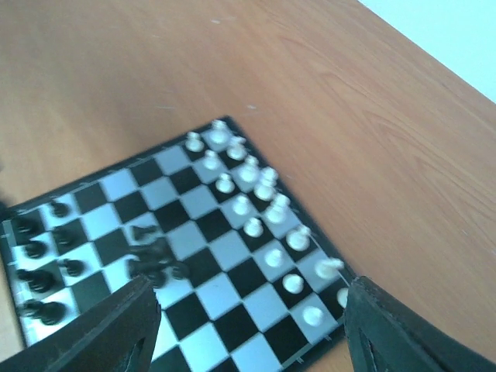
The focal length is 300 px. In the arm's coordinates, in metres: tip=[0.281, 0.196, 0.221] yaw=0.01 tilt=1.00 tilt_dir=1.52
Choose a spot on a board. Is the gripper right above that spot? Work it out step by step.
Board: pixel (231, 318)
Spot straight below the gripper: (231, 341)
Error right in the picture ~ -0.001 m
Error up in the picture ~ 0.019 m
Picture right, in the arm's axes = (cos(yaw), sin(yaw)) = (cos(0.01), sin(0.01)) = (1.000, 0.010)
Picture up, in the arm's axes = (-sin(yaw), cos(yaw)) = (-0.010, 1.000)
Move = error right * picture right + error up * picture up = -0.001 * (1.000, 0.010) + 0.019 * (-0.010, 1.000) = (-0.001, 0.019) m
New position = tip + move = (0.281, 0.196) + (-0.001, 0.019) = (0.280, 0.215) m
Distance to move = sqrt((-0.001)**2 + 0.019**2) = 0.019 m
Lined up (within 0.02 m)? 0.019 < 0.02, so yes
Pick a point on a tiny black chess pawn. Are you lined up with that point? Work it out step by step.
Tiny black chess pawn: pixel (40, 280)
Spot straight below the gripper: (231, 341)
Error right in the picture ~ -0.170 m
Error up in the picture ~ 0.044 m
Picture right, in the arm's axes = (cos(yaw), sin(yaw)) = (cos(0.01), sin(0.01)) = (1.000, 0.010)
Picture up, in the arm's axes = (-sin(yaw), cos(yaw)) = (-0.010, 1.000)
Move = error right * picture right + error up * picture up = -0.170 * (1.000, 0.010) + 0.044 * (-0.010, 1.000) = (-0.170, 0.042) m
New position = tip + move = (0.281, 0.196) + (-0.170, 0.042) = (0.111, 0.238) m
Distance to move = sqrt((-0.170)**2 + 0.042**2) = 0.175 m
Lined up (within 0.02 m)? 0.175 >= 0.02, so no
